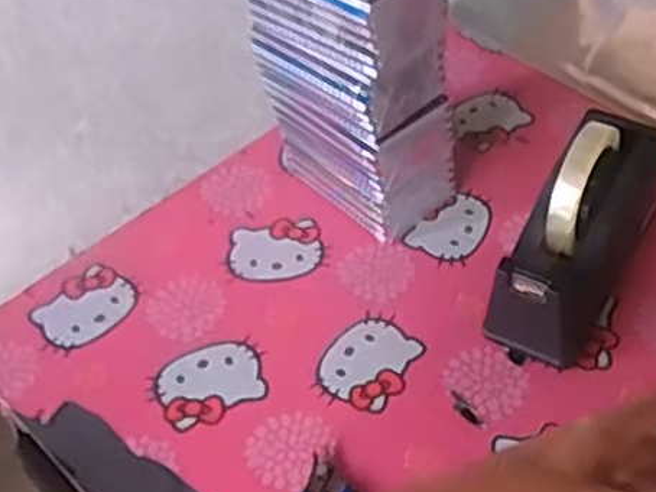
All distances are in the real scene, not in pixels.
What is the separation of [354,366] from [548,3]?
0.635 m

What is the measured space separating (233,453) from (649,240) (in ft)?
1.269

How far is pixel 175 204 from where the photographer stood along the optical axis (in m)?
0.859

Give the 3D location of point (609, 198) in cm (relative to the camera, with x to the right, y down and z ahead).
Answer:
(21.9, -3.8, 66.6)

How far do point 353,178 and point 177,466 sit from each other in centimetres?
26.5

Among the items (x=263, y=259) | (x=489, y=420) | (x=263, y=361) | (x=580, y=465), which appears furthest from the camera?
(x=263, y=259)

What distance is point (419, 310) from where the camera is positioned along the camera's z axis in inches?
28.93

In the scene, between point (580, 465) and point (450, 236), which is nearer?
point (580, 465)

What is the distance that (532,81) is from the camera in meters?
0.917

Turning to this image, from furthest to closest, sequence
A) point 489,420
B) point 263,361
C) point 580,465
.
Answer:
point 263,361
point 489,420
point 580,465

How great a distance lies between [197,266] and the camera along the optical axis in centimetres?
80.5

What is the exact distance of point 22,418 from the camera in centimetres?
73.0

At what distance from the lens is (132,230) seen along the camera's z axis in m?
0.848

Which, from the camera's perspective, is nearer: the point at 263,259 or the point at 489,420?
the point at 489,420

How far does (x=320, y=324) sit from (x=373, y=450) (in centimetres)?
13.0

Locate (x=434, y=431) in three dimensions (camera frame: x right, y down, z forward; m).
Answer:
(0.079, 0.139, 0.651)

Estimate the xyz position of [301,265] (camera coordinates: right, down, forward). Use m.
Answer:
(-0.021, 0.018, 0.791)

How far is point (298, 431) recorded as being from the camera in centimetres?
67.3

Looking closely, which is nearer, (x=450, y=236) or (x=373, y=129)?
(x=373, y=129)

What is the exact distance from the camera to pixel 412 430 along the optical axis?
65.5cm

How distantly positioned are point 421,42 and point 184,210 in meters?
0.286

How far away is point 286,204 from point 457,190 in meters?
0.158

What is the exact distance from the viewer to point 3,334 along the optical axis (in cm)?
78.7
